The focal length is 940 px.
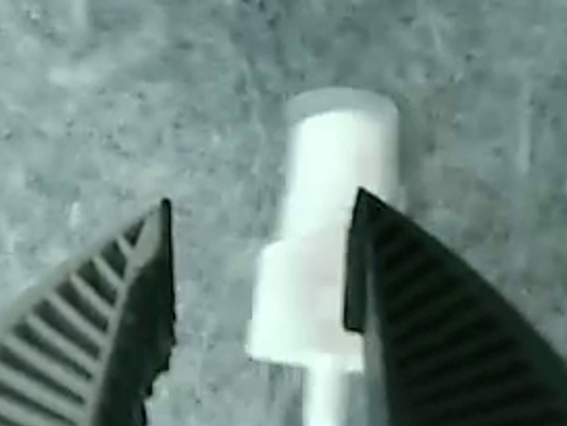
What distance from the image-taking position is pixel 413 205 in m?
0.16

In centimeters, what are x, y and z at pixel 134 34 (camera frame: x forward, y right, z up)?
(16.0, -2.6, 3.1)

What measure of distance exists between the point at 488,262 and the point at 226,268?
0.147 feet

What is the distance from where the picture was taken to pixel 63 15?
0.16m

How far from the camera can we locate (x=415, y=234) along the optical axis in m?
0.12

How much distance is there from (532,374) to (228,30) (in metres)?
0.09

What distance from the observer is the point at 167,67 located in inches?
6.32

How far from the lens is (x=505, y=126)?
0.16m

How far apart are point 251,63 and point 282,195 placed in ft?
0.08

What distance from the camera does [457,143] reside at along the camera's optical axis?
0.16 m

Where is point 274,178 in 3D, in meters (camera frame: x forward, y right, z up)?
(0.161, -0.002, 0.006)

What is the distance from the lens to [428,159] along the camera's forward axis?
0.16 metres

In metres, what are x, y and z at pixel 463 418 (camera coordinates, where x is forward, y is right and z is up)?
(0.092, 0.017, -0.019)

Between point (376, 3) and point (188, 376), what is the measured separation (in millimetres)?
72

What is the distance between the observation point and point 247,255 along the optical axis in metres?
0.16

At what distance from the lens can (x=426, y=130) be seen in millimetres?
158

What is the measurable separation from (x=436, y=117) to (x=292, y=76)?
1.00 inches

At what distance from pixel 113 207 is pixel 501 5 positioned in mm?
75
